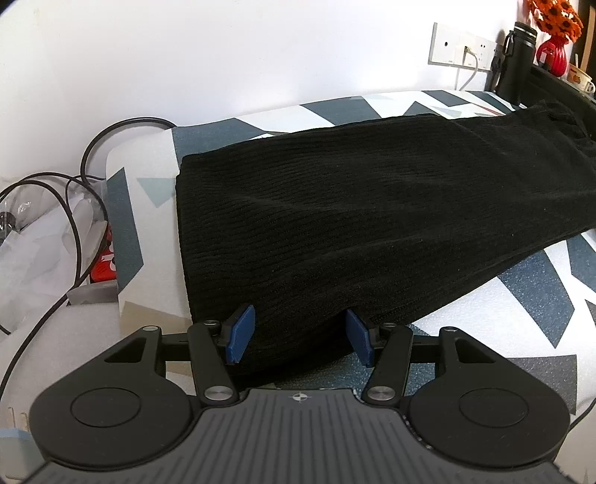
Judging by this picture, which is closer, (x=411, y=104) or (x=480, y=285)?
(x=480, y=285)

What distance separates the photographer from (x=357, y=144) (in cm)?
25.5

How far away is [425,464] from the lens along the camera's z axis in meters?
0.04

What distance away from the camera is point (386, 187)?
0.21m

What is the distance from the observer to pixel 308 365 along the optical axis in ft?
0.45

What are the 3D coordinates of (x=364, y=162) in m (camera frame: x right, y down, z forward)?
(0.060, -0.071, 0.229)

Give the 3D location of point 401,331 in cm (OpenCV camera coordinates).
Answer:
(3.9, 3.2, 9.4)

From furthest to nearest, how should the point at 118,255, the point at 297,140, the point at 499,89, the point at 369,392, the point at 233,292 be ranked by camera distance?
the point at 499,89
the point at 297,140
the point at 118,255
the point at 233,292
the point at 369,392

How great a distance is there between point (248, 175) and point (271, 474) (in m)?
0.21

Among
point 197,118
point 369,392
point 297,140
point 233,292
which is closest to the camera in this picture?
point 369,392

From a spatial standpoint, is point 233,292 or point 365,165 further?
point 365,165

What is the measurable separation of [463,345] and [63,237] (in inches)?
10.70

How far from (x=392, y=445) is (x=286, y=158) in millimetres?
220

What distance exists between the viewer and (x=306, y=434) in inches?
1.85

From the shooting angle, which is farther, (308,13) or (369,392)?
(308,13)

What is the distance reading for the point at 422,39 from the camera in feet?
1.19

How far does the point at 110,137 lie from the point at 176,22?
5.99 inches

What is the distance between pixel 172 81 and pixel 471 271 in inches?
13.78

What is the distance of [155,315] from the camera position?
0.533 ft

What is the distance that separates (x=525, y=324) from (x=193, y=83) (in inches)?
16.20

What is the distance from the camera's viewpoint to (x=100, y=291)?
169mm

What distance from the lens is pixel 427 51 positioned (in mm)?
386

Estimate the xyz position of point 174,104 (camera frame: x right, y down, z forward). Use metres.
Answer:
(-0.145, -0.169, 0.279)
